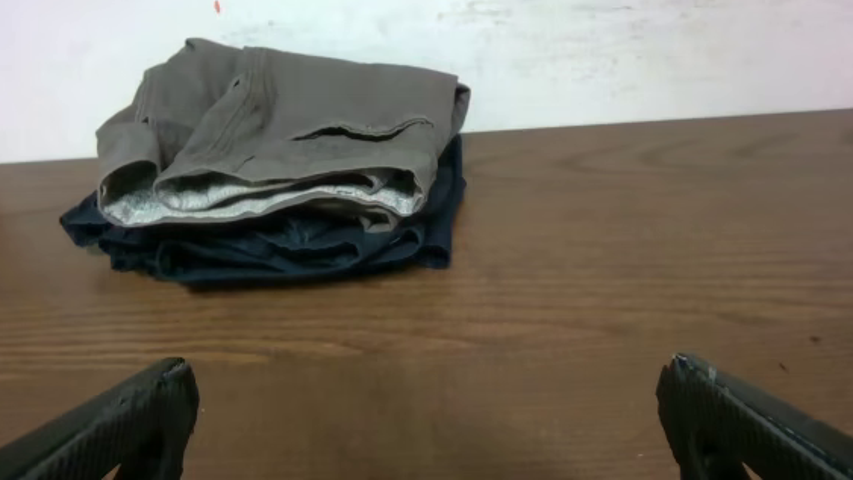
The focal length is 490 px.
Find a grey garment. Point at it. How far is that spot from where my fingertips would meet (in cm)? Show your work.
Where the fingertips would meet: pixel (425, 382), depth ≈ 9.5 cm
Grey garment: pixel (259, 130), depth ≈ 42.0 cm
Ahead = object depth - fingertip depth = 42.0 - 9.5 = 32.5 cm
Right of the fingertips ≈ -14.5 cm
Down from the fingertips ≈ -10.0 cm
Total distance = √(ahead² + right² + down²) = √(32.5² + (-14.5)² + (-10.0)²) = 37.0 cm
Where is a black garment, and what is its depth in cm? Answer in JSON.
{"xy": [299, 244], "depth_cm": 35.0}
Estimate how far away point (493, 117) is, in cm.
61.1
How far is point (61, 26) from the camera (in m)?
0.530
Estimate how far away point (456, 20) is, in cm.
54.7
